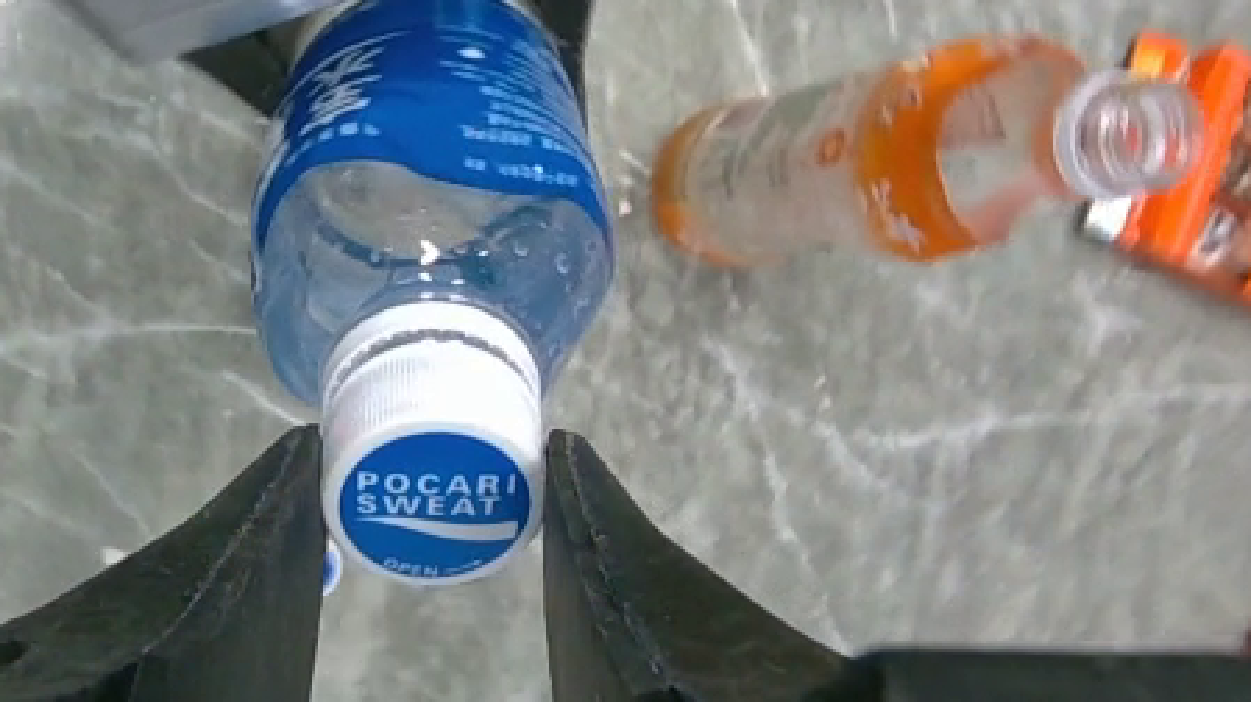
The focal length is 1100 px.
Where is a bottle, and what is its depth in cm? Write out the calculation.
Location: (918, 160)
Edge pixels: (899, 65), (951, 256)
Span in pixels = √((951 - 899)² + (256 - 65)²) = 198 px
Actual span ≈ 5.6 cm
Depth = focal length · actual span / span in pixels = 1100 · 5.6 / 198 = 31.1 cm
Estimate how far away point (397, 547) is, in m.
0.139
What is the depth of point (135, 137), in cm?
40.2
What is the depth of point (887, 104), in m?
0.302
